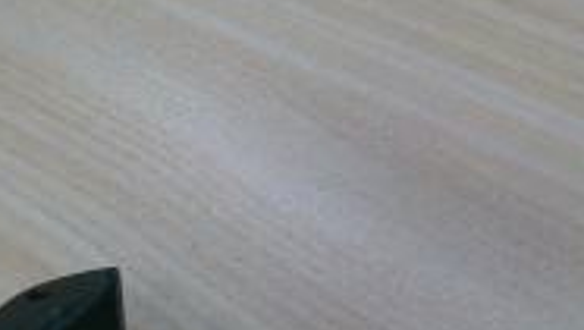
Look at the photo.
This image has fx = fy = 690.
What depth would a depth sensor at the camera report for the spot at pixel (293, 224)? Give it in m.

0.114 m

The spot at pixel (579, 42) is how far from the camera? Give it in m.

0.128 m

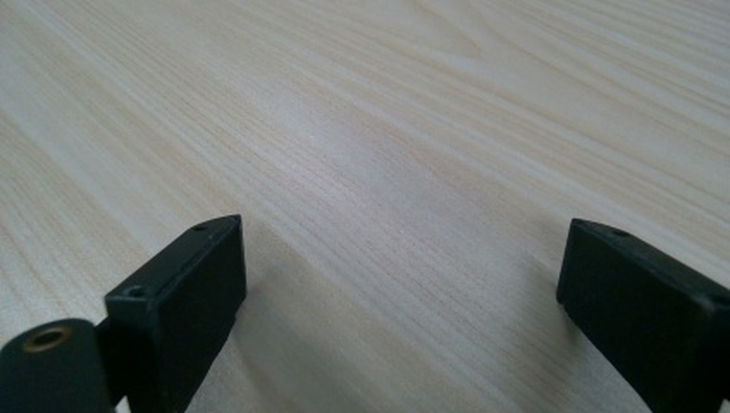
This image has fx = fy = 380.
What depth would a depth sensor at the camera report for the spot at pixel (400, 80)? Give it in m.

0.139 m

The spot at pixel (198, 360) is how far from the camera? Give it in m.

0.064 m

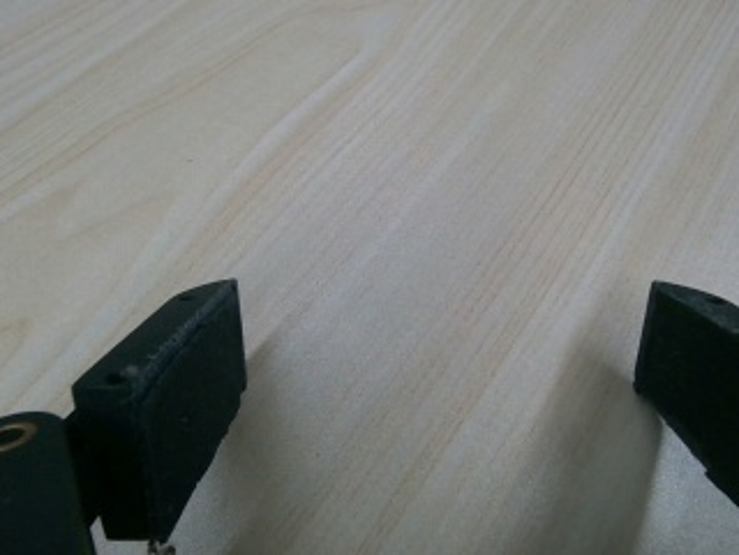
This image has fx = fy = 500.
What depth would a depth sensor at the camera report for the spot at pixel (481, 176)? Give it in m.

0.127 m

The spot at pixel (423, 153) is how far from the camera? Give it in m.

0.131 m

